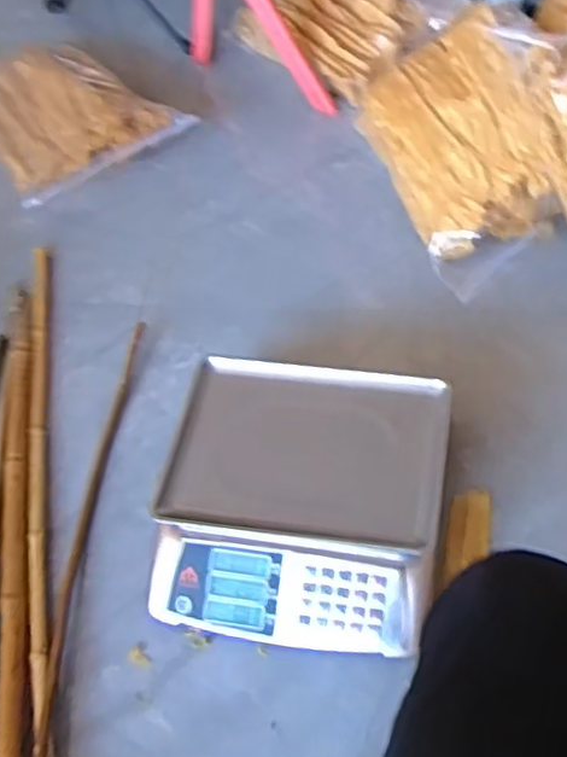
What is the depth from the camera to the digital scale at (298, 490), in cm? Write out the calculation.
Opposite edges: (154, 499), (441, 528)
Actual size across the line of sight ≈ 36.0 cm
Size in the image = √((441 − 154)² + (528 − 499)²) = 288 px
Focal length ≈ 740 px
Depth = focal length × actual size / size in the image = 740 × 36.0 / 288 = 92.5 cm
